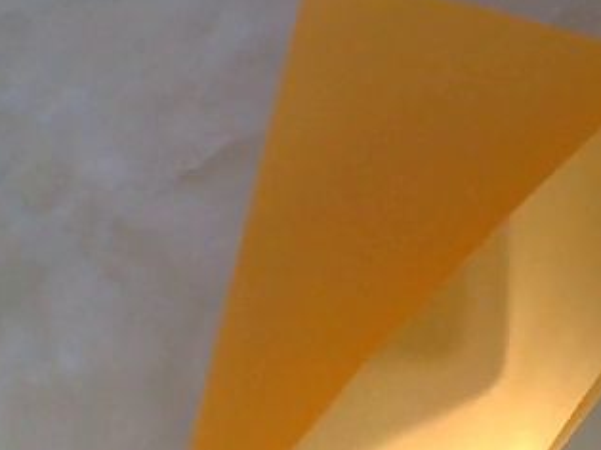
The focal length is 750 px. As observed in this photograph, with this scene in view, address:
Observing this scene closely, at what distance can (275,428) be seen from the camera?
0.116 meters

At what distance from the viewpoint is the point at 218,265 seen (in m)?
0.132

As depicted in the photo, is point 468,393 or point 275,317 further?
point 275,317

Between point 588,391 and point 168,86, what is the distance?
88 millimetres

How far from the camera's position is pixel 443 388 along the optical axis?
0.101 metres

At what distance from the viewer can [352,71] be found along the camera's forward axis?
0.124m

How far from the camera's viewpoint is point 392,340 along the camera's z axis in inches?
4.03

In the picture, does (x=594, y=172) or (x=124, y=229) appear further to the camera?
(x=124, y=229)

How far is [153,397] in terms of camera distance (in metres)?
0.133

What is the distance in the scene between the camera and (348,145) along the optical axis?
0.121m

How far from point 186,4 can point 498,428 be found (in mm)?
90

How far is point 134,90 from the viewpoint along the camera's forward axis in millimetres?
139

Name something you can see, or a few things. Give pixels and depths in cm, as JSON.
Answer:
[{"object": "paper plane", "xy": [437, 321], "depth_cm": 10.2}, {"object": "table", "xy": [37, 35], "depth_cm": 14.6}]

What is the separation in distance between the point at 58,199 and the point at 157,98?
0.025m

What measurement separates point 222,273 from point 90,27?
5.2 cm

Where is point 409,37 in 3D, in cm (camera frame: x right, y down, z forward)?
(1.8, -3.1, 12.1)

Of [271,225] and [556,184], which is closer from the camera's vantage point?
[556,184]

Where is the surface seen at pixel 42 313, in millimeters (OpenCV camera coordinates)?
(-45, 16, 141)
